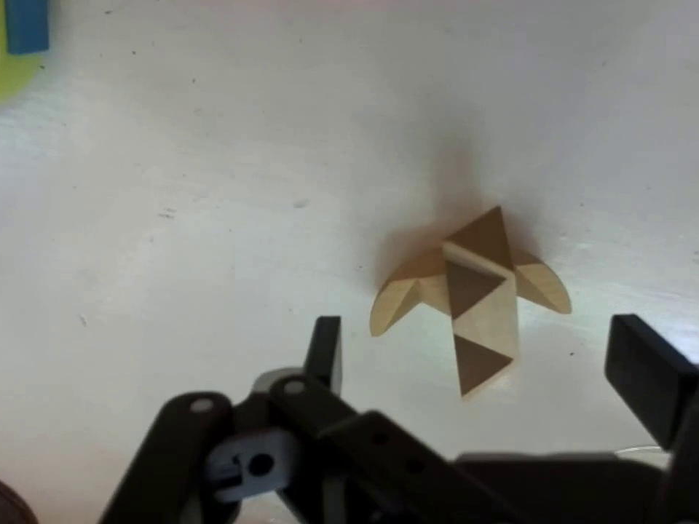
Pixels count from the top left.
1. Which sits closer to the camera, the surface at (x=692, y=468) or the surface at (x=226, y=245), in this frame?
The nearer one is the surface at (x=692, y=468).
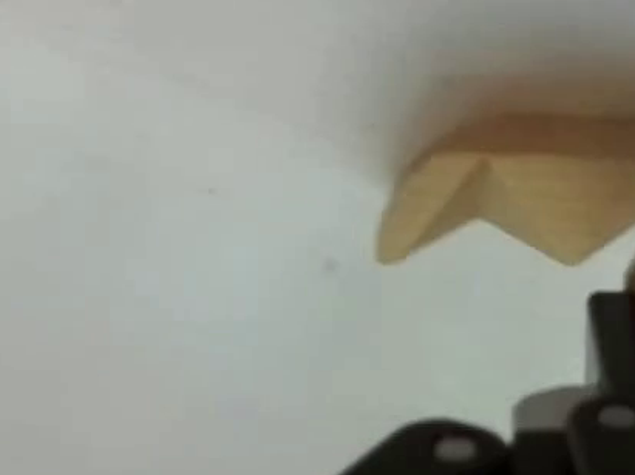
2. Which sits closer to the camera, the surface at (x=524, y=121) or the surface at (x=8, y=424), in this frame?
The nearer one is the surface at (x=524, y=121).
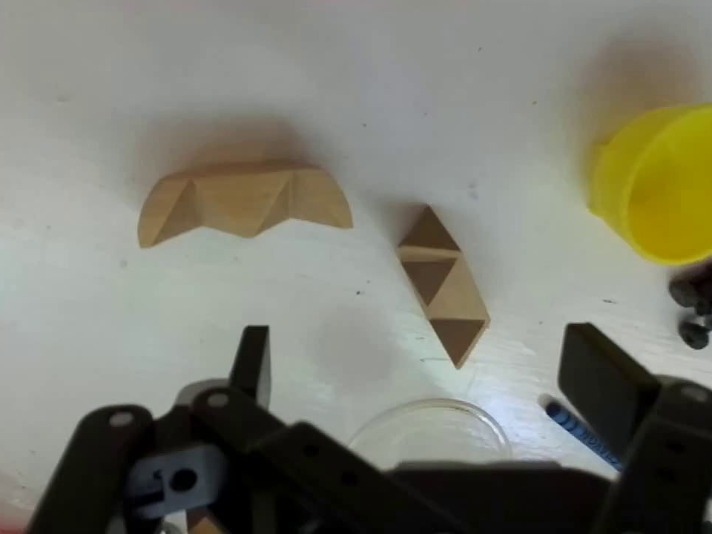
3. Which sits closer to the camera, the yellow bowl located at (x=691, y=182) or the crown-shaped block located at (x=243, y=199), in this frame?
The nearer one is the crown-shaped block.
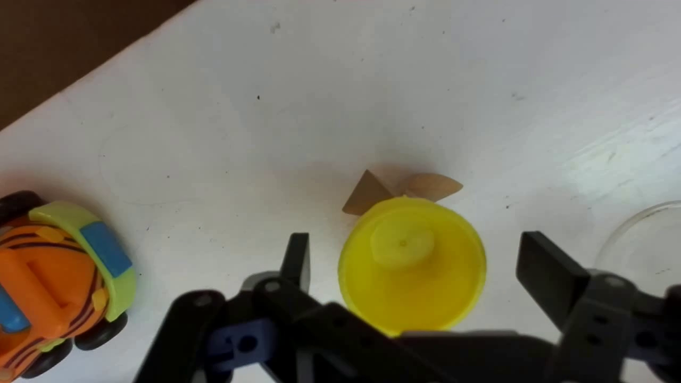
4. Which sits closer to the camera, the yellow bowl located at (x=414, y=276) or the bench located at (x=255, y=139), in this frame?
The nearer one is the yellow bowl.
